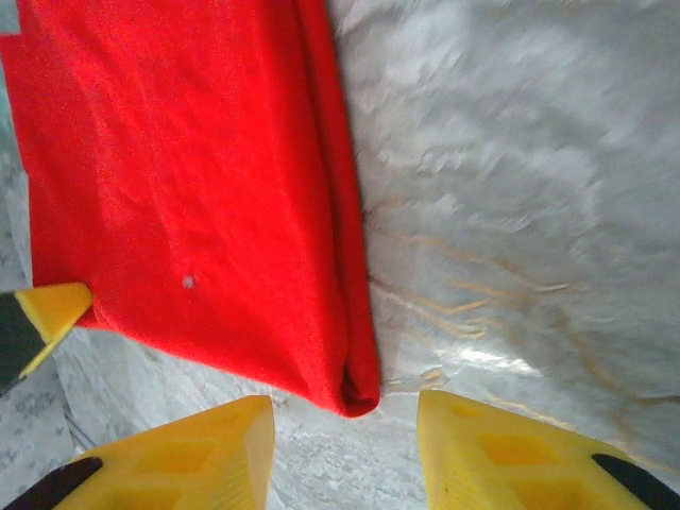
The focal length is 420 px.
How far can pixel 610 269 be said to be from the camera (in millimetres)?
82

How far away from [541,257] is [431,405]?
0.040 metres

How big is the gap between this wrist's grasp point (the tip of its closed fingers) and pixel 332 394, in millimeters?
36

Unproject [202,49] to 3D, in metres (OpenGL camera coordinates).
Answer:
(-0.048, 0.071, -0.142)

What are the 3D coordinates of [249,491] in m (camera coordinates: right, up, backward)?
(-0.016, -0.042, -0.073)

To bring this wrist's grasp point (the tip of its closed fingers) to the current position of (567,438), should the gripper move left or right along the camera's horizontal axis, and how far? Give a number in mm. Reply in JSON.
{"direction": "right", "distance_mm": 36}

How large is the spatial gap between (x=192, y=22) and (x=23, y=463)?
754 mm

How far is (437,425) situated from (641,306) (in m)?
0.046

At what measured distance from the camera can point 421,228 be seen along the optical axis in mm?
110

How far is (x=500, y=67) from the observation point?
3.38 inches

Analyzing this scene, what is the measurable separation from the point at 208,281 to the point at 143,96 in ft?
0.272

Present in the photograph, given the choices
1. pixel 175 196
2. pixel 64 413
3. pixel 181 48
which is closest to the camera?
pixel 181 48

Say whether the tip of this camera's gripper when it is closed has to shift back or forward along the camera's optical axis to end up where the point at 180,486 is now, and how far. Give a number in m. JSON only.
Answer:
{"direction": "back", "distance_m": 0.035}

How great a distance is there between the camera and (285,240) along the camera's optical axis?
0.136 m

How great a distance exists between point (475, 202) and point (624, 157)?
3.0cm

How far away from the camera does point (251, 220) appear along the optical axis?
0.489 feet

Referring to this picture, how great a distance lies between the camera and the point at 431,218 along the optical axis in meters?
0.107

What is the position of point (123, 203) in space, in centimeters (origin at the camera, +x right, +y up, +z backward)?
(-11.7, 2.8, -22.2)

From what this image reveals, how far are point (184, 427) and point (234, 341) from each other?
0.098 meters

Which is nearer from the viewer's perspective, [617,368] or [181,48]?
[617,368]

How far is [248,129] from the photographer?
13.5 centimetres

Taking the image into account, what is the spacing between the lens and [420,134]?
0.336 feet

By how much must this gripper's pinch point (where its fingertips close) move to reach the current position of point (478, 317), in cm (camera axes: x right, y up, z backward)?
(3.4, 2.0, -1.2)

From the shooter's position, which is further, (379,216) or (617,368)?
(379,216)

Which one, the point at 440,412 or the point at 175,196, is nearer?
the point at 440,412

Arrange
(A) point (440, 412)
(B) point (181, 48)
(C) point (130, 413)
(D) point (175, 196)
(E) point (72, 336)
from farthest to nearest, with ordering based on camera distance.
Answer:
(E) point (72, 336), (C) point (130, 413), (D) point (175, 196), (B) point (181, 48), (A) point (440, 412)

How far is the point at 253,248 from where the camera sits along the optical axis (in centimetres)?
15.1
